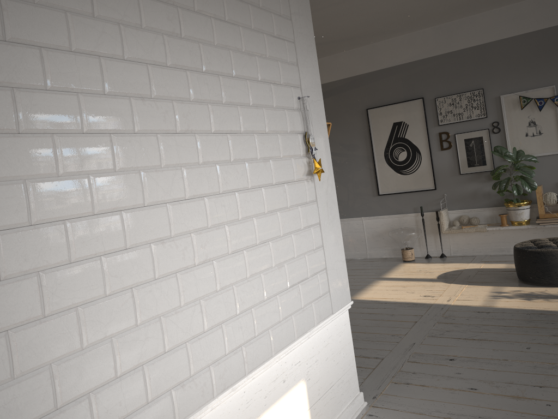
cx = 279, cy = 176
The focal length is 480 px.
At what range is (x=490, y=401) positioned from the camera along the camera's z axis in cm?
258

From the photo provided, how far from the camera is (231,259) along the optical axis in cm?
189

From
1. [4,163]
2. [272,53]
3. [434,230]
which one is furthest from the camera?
[434,230]

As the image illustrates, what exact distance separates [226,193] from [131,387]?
30.4 inches

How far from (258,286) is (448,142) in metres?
4.90

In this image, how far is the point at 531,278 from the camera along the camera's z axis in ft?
14.9

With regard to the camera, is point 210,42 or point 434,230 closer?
point 210,42

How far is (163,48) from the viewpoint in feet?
5.62

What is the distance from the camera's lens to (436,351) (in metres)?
3.35

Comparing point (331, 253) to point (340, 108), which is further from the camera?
point (340, 108)

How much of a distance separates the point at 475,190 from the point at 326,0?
3114 millimetres

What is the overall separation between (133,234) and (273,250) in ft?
2.56

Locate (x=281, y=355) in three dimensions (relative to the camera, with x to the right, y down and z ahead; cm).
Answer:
(1, 78, 210)

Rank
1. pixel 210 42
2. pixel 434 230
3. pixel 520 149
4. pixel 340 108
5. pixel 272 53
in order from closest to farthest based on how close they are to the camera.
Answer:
pixel 210 42 < pixel 272 53 < pixel 520 149 < pixel 434 230 < pixel 340 108

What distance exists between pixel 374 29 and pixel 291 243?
4.47 meters

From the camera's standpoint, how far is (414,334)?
3724 millimetres

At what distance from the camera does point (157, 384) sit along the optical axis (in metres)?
1.52

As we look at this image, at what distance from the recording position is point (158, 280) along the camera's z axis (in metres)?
1.58

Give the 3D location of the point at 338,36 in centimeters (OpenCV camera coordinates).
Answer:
(76, -177, 612)

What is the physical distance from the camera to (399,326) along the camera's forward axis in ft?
13.0

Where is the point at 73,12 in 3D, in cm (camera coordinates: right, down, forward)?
(-61, -48, 143)

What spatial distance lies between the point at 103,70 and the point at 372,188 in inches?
226
